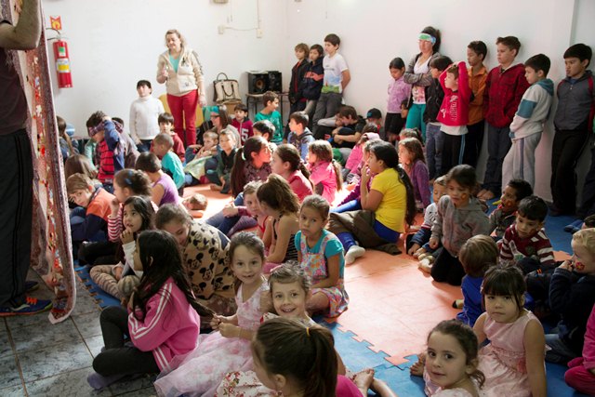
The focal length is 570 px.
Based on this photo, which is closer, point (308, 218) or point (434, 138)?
point (308, 218)

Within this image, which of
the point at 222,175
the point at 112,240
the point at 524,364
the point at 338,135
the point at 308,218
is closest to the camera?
the point at 524,364

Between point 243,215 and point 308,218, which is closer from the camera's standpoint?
point 308,218

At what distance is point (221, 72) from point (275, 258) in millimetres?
7077

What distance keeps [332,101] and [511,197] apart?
550 centimetres

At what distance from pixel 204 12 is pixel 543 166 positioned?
6577mm

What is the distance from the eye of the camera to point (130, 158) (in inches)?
262

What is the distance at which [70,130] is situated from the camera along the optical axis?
8484 millimetres

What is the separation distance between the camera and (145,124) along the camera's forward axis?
834 centimetres

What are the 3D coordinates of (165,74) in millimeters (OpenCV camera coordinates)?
(-1979, -1860, 8516)

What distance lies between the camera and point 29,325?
3576mm

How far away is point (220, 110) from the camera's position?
815cm

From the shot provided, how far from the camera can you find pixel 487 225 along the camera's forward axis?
4.07 meters

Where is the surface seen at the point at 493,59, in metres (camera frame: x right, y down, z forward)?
(2.28, -1.61, 6.59)

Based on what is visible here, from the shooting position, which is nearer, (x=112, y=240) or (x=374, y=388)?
(x=374, y=388)

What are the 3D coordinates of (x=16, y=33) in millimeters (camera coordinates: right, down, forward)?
(-1529, -895, 3078)

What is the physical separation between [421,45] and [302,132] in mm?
1909

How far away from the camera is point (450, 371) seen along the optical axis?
2.13 meters

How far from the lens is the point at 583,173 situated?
570 cm

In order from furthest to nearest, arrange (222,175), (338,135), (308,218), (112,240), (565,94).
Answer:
1. (338,135)
2. (222,175)
3. (565,94)
4. (112,240)
5. (308,218)

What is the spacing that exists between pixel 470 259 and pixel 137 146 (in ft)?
20.4

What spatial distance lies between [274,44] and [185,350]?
8.73 meters

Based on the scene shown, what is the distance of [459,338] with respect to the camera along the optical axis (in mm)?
2146
